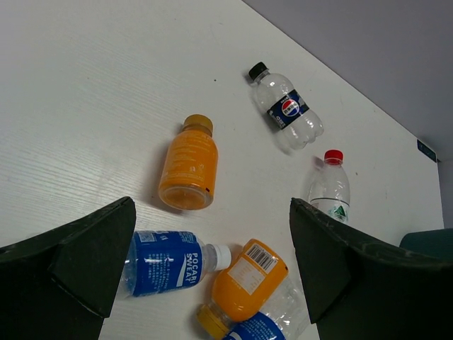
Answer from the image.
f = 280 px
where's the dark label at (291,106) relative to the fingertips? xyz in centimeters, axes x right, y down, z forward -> (11.7, -12.1, 28.7)
